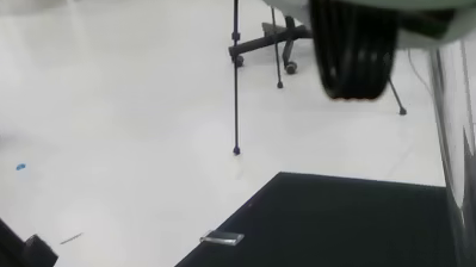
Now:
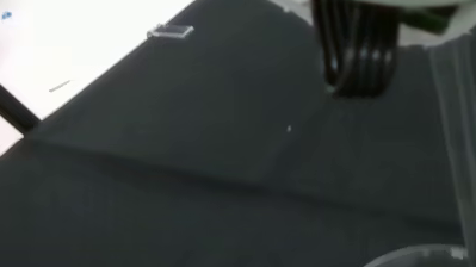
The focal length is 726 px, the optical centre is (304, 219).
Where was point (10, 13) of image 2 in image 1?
[24, 165]
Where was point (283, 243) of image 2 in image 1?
out of view
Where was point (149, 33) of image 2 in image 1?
[202, 239]
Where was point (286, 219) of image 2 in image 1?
out of view
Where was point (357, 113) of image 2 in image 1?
out of view
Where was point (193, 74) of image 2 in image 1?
out of view
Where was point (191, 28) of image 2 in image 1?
[242, 235]
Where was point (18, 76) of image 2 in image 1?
[29, 227]
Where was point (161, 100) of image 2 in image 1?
out of view
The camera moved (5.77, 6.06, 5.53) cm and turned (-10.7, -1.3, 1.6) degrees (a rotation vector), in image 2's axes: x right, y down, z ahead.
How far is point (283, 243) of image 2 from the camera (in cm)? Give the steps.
Match in image 1: out of view, so can't triangulate
Depth ≈ 44.3 cm
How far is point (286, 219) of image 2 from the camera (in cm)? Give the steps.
Match in image 1: out of view, so can't triangulate
Depth ≈ 46.0 cm
